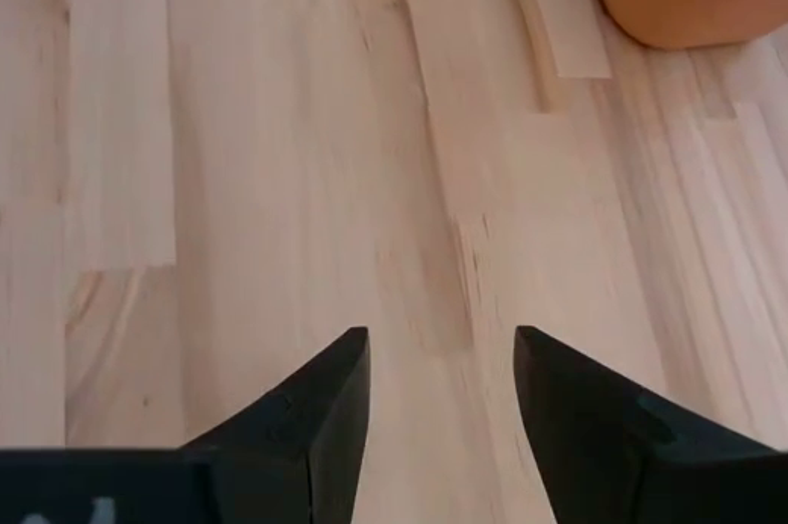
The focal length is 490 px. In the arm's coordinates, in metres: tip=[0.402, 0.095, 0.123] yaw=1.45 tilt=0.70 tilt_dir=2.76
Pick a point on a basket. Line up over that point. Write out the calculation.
Basket: pixel (708, 8)
Spot straight below the gripper: (362, 384)
Error right in the image ≈ 0.199 m
Error up in the image ≈ 0.222 m
Image right, in the arm's axes = (cos(yaw), sin(yaw)) = (cos(1.45), sin(1.45)) = (0.121, 0.993)
Image up, in the arm's axes = (-sin(yaw), cos(yaw)) = (-0.993, 0.121)
Move = error right · image right + error up · image up = 0.199 · (0.121, 0.993) + 0.222 · (-0.993, 0.121) = (-0.196, 0.224) m
Target = tip + move = (0.402, 0.095) + (-0.196, 0.224) = (0.206, 0.319) m
Distance to move = √((-0.196)² + 0.224²) = 0.298 m
Lined up before the move (within 0.02 m)? 0.298 ≥ 0.02, so no
